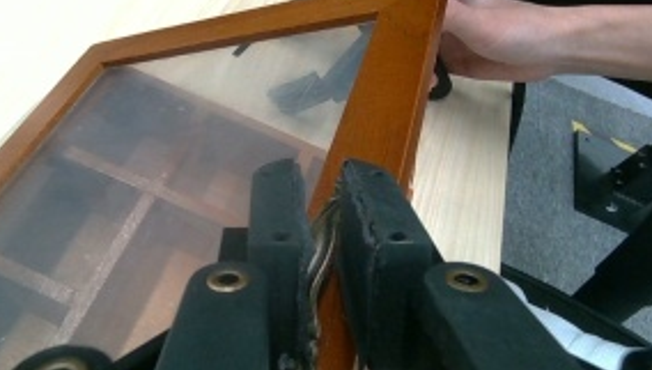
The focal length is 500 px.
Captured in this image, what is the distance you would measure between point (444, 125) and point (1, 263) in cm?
32.9

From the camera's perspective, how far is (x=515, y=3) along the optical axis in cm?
34.8

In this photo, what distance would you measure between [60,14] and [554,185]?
139.5cm

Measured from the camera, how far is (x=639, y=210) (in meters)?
1.472

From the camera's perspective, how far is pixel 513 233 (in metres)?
1.316

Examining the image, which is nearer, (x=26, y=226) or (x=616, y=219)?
(x=26, y=226)

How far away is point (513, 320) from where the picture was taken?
6.7 cm

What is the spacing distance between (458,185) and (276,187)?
1.009ft

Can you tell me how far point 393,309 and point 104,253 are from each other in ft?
0.483

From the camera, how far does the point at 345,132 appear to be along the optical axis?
170 millimetres

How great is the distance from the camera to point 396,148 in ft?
0.500

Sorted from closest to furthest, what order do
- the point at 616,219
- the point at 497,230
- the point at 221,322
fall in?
the point at 221,322, the point at 497,230, the point at 616,219

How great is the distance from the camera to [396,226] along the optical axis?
0.273 feet

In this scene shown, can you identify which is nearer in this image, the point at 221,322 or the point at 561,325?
the point at 221,322

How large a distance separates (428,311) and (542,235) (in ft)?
4.543

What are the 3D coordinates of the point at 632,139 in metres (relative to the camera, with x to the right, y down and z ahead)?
(0.973, -0.149, 1.699)

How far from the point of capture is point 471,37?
1.090 ft

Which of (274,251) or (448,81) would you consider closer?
(274,251)

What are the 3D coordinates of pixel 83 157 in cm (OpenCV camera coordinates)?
(-11.8, -1.3, 23.1)

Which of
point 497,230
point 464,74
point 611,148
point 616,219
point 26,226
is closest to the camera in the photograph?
point 26,226

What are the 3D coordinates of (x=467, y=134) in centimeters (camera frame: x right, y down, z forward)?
(11.3, -4.1, 41.9)

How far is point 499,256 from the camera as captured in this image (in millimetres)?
359

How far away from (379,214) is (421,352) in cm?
2.3
